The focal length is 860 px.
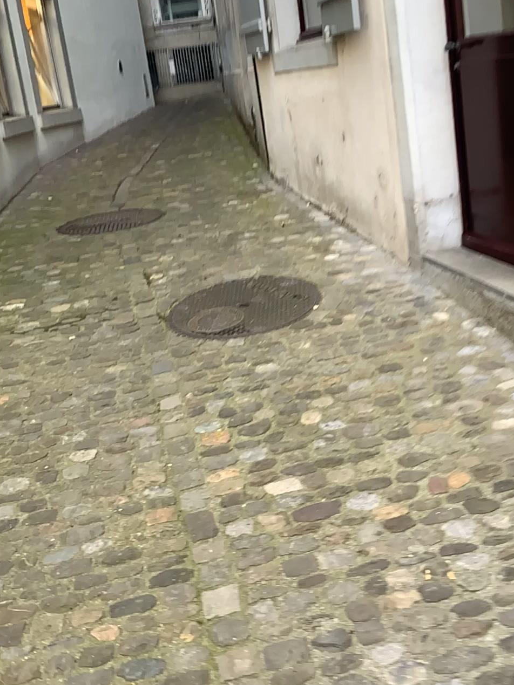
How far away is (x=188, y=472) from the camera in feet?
8.77

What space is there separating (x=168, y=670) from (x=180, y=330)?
195 cm

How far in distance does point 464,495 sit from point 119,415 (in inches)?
51.2

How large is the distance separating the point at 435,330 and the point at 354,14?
173cm

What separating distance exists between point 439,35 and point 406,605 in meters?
2.57

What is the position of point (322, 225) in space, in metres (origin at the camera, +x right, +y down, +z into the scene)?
(0.37, -0.67, 4.91)

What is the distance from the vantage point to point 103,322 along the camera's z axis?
3.95 m

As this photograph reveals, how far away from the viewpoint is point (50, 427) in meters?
3.09

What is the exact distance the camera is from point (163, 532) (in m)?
2.41

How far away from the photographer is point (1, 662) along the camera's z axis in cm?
204

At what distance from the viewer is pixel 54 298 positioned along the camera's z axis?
14.3ft

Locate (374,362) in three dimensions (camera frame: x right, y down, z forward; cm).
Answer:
(43, 7, 314)

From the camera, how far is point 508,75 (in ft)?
10.7

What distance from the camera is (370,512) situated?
234cm

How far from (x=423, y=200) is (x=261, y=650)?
2.45 m

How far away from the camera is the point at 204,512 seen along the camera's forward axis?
2.47 metres

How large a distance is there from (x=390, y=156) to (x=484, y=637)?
260cm

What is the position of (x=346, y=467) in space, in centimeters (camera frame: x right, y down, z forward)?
(26, 37, 255)
